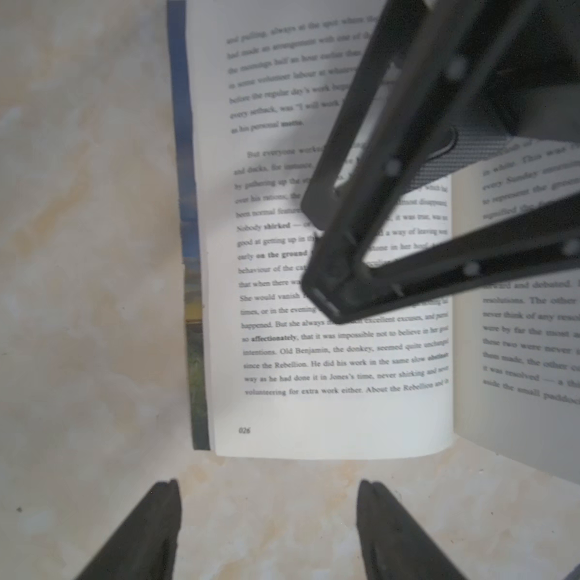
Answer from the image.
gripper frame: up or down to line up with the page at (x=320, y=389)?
Move down.

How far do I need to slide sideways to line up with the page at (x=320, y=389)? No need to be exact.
35 millimetres to the right, approximately.

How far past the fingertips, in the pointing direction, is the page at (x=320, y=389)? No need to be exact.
Still 63 millimetres.

